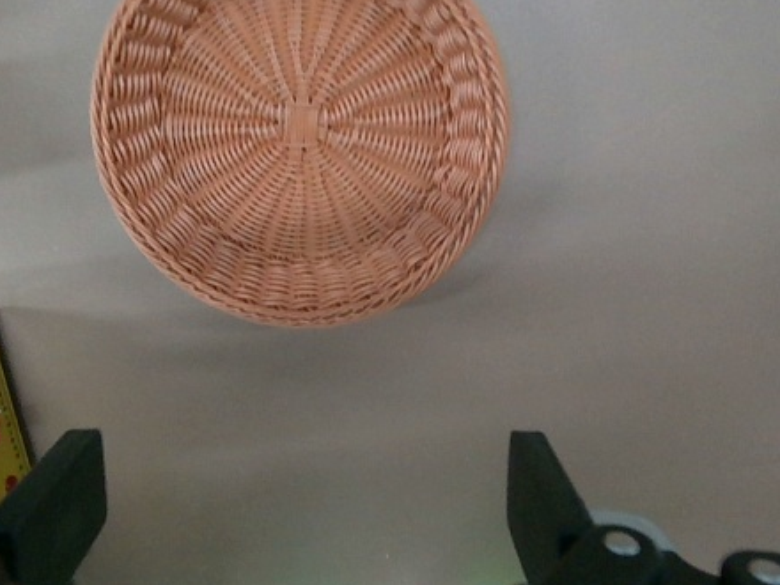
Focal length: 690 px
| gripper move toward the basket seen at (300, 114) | Left: 33 mm, then up: 73 mm, then forward: 370 mm. |
